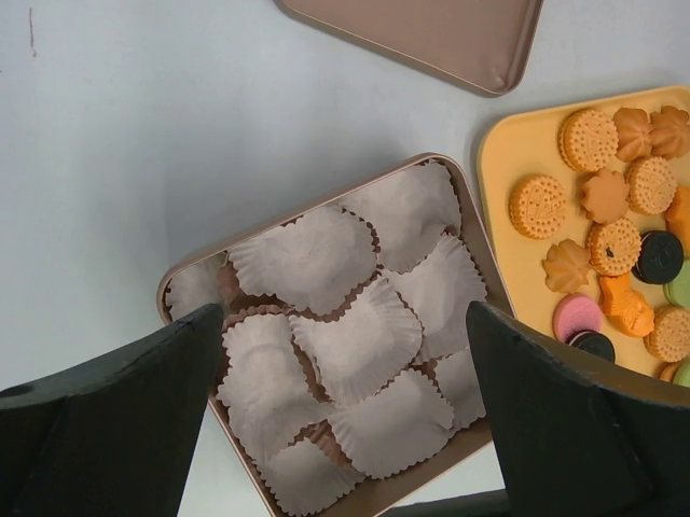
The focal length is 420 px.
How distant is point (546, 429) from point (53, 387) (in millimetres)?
100

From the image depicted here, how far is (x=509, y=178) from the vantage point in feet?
1.029

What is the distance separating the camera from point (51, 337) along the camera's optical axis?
24.2cm

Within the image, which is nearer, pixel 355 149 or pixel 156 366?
pixel 156 366

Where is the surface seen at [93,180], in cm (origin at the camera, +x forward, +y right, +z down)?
(24.1, -14.7, -4.7)

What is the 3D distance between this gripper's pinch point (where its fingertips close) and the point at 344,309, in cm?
11.3

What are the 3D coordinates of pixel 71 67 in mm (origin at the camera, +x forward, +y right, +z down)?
(233, -155, -109)

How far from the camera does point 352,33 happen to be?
265mm

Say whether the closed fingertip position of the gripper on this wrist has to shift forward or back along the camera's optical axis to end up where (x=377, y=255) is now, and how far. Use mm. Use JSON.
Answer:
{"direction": "forward", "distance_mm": 120}

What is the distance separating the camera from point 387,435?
0.294 meters

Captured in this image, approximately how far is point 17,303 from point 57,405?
0.221 m

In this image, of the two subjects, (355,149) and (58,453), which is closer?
(58,453)

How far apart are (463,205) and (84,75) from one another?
0.760 feet

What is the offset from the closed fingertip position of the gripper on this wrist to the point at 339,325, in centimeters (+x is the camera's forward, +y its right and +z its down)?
(12.6, -0.4, 2.4)

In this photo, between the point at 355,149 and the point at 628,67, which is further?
the point at 628,67

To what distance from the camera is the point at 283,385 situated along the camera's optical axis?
27.9cm

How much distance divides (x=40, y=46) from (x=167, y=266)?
0.448ft

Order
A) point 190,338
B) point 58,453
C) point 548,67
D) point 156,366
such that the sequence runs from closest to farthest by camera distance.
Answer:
1. point 58,453
2. point 156,366
3. point 190,338
4. point 548,67

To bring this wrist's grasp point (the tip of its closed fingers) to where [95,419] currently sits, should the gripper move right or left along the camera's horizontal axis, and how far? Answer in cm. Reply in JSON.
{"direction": "left", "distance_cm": 4.4}

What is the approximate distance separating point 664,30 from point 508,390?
1.276 feet

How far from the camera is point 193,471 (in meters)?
0.274

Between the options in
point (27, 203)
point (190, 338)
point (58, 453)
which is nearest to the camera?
point (58, 453)

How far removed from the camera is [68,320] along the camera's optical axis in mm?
244

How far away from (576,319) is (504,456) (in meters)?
0.260

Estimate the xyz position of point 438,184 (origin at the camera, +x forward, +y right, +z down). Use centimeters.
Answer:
(27.0, 5.8, -5.0)

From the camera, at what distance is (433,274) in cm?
29.4

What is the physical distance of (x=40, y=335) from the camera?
0.241m
